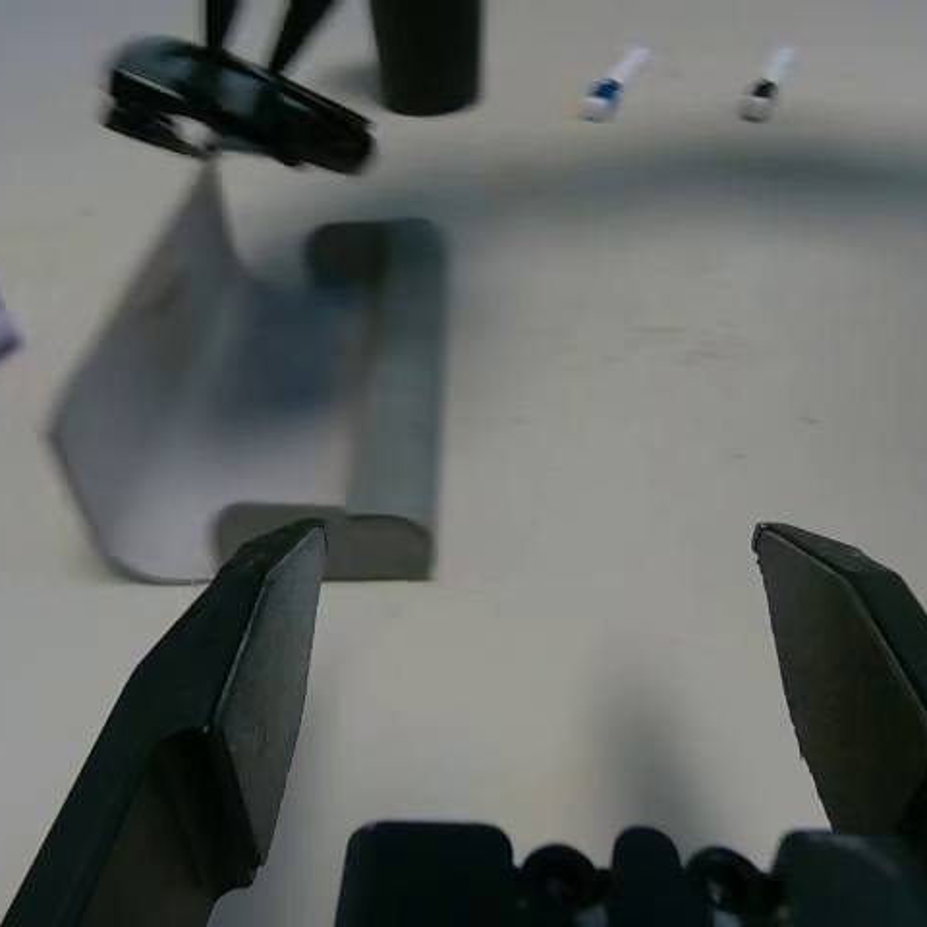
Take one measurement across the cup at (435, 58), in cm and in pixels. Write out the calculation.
True span ≈ 5.5 cm
Opposite edges: (379, 58), (479, 58)
Span in pixels = 479 − 379 = 100 px
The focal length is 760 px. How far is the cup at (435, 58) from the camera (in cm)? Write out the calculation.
Depth = focal length × true span / span in pixels = 760 × 5.5 / 100 = 41.8 cm
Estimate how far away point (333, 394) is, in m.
0.25
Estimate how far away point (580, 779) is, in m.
0.16
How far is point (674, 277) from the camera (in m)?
0.29
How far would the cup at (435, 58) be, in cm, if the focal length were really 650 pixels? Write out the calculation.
Depth = focal length × true span / span in pixels = 650 × 5.5 / 100 = 35.8 cm
